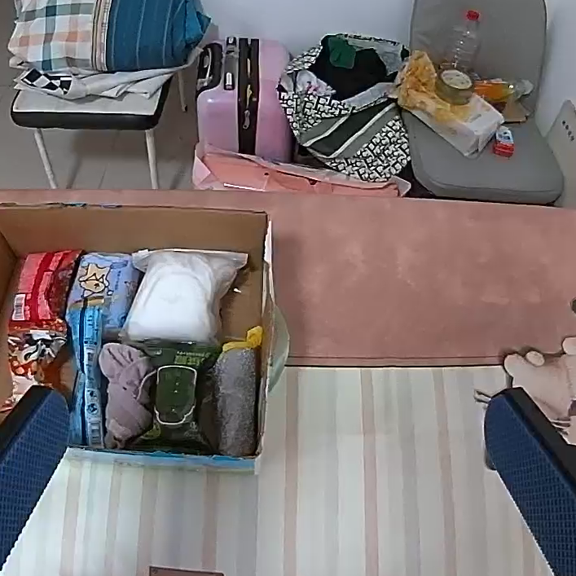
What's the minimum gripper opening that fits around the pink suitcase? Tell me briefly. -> In reality, the pink suitcase is 18.9 cm wide.
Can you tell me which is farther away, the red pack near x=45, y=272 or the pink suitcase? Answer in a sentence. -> Between the red pack near x=45, y=272 and the pink suitcase, the more distant from the lens is the pink suitcase.
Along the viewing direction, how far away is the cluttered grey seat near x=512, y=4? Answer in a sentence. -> From the viewpoint of this photo, the cluttered grey seat near x=512, y=4 is 108.1 cm away.
